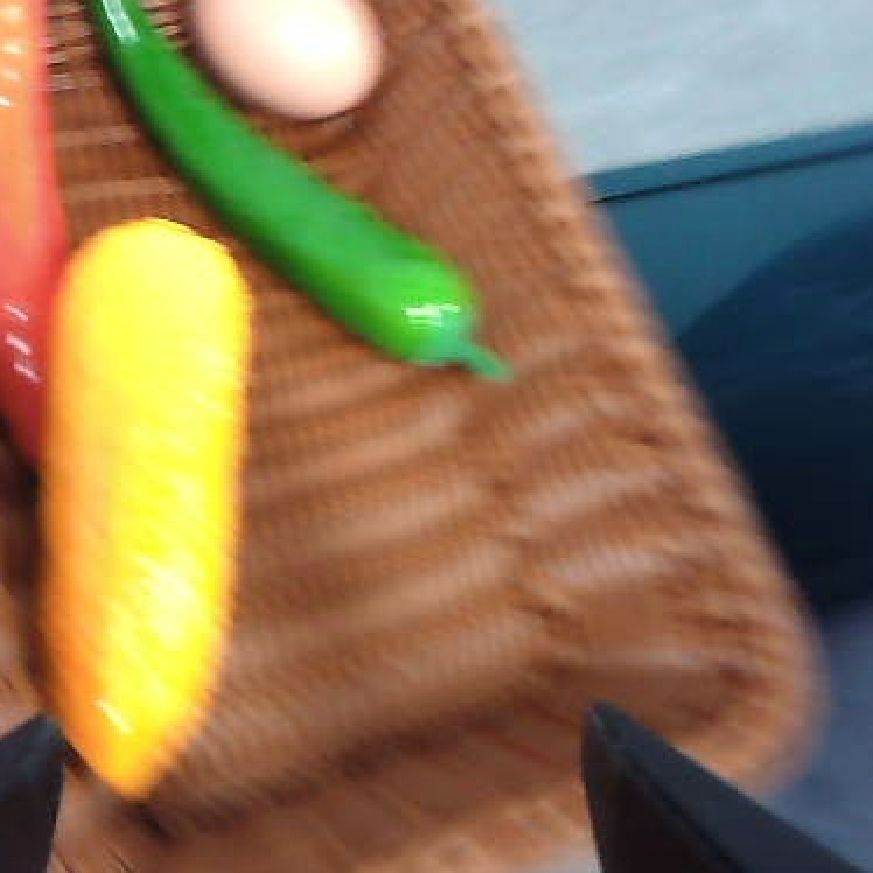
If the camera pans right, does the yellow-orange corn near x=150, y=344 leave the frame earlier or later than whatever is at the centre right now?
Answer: earlier
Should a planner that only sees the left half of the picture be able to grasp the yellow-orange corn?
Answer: yes
